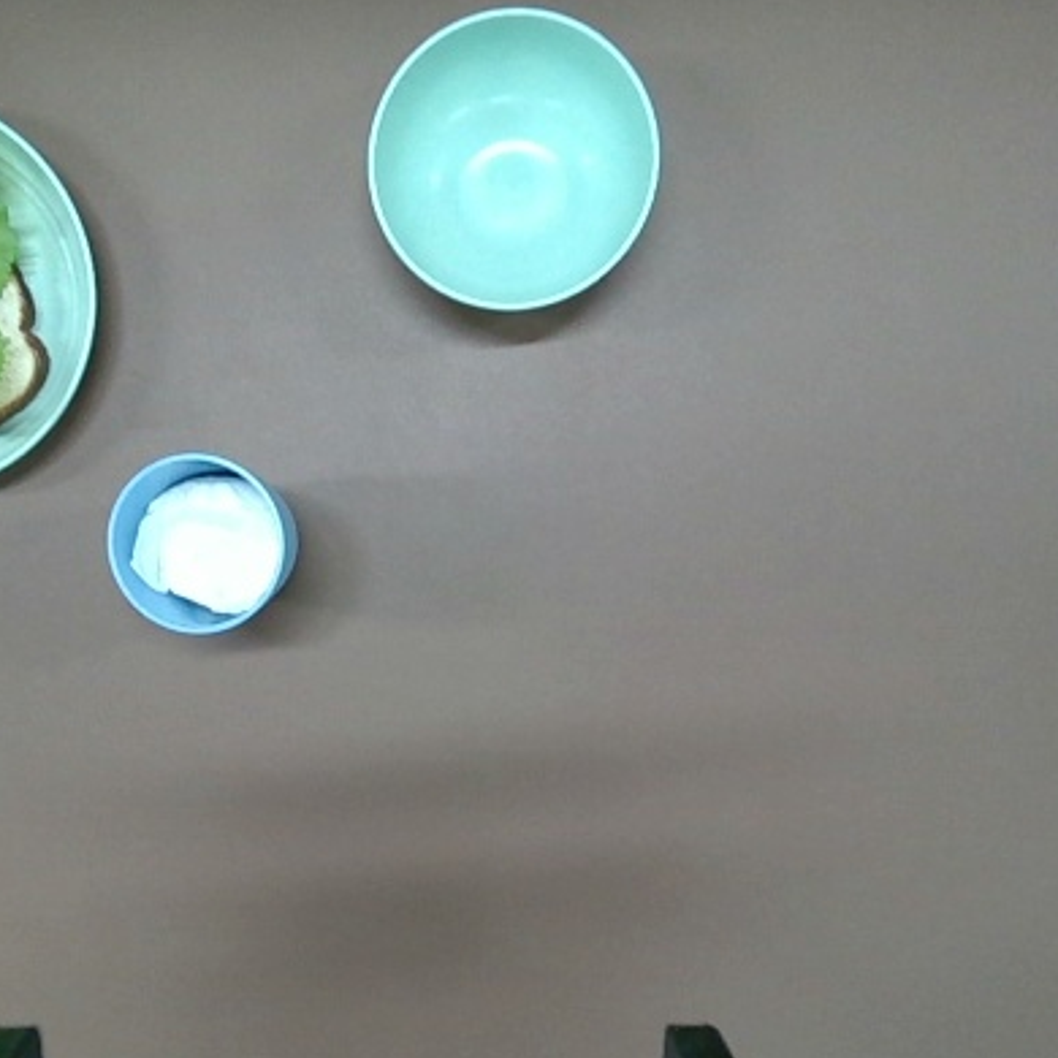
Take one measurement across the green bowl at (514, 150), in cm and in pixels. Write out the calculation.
True size ≈ 13.5 cm
Edge pixels: (370, 160), (657, 160)
Size in the image = 657 − 370 = 287 px
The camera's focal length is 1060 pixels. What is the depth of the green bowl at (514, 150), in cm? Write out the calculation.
Distance from the camera = focal length × true size ÷ size in the image = 1060 × 13.5 ÷ 287 = 49.9 cm
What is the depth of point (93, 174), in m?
0.54
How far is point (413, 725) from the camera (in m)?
0.57
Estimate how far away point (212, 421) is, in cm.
55.6
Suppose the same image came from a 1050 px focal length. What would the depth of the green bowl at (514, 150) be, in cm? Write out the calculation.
Distance from the camera = focal length × true size ÷ size in the image = 1050 × 13.5 ÷ 287 = 49.4 cm
